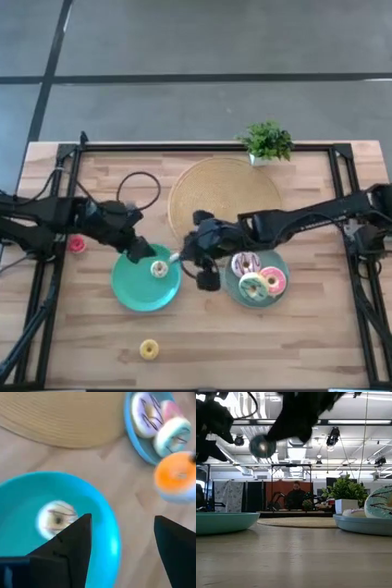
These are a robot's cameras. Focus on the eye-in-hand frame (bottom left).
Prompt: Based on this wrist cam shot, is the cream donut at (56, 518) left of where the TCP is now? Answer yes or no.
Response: Yes

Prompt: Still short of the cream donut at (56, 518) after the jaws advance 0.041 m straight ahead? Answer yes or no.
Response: Yes

